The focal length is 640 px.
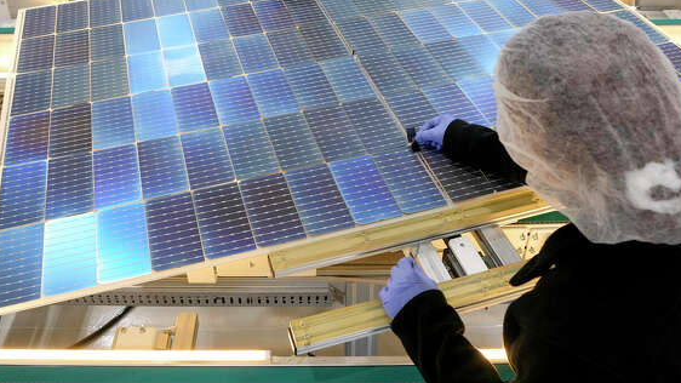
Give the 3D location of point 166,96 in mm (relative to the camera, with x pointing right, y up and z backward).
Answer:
(-614, 336, -2221)

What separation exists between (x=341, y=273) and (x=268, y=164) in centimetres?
42

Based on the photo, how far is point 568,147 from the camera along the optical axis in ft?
3.68

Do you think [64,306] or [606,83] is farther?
[64,306]

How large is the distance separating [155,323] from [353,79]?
6.45 feet

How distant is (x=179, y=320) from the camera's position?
97.6 inches

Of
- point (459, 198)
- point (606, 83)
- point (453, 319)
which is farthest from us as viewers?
point (459, 198)

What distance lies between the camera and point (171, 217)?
5.85ft

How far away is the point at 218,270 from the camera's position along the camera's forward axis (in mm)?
1812

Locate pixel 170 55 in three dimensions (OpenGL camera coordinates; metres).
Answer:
(-0.66, 0.53, -2.43)

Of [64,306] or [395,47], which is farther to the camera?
[64,306]

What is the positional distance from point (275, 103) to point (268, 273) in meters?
0.64

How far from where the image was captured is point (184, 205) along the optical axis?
1.81m

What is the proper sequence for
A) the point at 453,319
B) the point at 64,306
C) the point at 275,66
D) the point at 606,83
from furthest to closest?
1. the point at 64,306
2. the point at 275,66
3. the point at 453,319
4. the point at 606,83

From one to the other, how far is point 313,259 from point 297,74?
33.4 inches

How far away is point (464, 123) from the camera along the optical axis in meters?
1.90

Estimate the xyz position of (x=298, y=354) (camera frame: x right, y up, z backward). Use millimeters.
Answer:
(-103, -396, -1589)

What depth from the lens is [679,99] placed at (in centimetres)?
109

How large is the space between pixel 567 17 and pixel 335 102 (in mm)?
1099

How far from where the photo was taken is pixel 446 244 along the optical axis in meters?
1.96

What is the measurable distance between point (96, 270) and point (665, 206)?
1322mm

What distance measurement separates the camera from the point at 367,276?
2060mm
